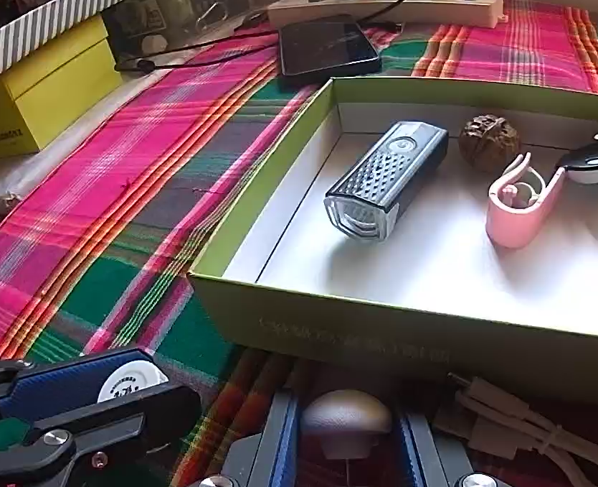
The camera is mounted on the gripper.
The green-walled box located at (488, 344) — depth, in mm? 103 mm
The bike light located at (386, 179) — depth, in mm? 170 mm
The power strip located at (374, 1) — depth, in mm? 404 mm
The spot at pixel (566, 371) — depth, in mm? 97 mm
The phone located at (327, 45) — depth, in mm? 351 mm
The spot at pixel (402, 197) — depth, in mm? 167 mm
